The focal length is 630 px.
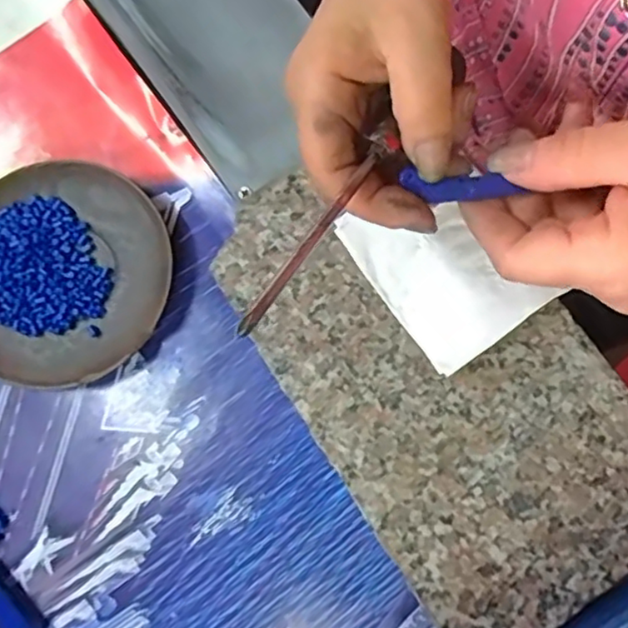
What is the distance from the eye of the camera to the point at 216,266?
31.5 centimetres

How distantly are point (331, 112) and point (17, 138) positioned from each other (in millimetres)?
219

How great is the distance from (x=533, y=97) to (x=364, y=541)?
0.240 meters

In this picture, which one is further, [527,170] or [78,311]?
[78,311]

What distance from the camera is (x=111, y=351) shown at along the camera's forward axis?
33.1 centimetres

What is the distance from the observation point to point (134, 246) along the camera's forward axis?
338 millimetres

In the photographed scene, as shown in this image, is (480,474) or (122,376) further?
(122,376)

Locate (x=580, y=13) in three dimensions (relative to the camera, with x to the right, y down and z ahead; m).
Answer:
(0.112, -0.126, 0.243)

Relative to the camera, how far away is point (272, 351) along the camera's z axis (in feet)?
1.008

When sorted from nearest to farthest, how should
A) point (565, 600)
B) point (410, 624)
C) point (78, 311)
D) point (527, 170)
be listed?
point (527, 170), point (565, 600), point (410, 624), point (78, 311)

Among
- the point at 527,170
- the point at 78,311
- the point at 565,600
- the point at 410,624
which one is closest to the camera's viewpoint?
the point at 527,170

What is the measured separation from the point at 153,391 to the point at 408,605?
16.4cm

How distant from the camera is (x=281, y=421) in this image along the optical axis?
1.071ft

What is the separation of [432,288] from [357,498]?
0.103 m

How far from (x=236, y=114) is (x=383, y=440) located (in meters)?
0.191

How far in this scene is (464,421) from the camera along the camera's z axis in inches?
11.50

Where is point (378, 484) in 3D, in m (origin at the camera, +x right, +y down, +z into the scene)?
(0.030, 0.077, 0.294)

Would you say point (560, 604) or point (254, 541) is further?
point (254, 541)

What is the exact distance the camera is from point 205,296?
339mm

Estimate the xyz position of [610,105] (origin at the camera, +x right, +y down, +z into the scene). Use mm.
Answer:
(139, -98, 274)

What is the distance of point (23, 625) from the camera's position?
33.0 centimetres

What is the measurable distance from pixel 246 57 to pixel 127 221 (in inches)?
4.49

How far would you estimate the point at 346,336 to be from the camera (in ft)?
0.997
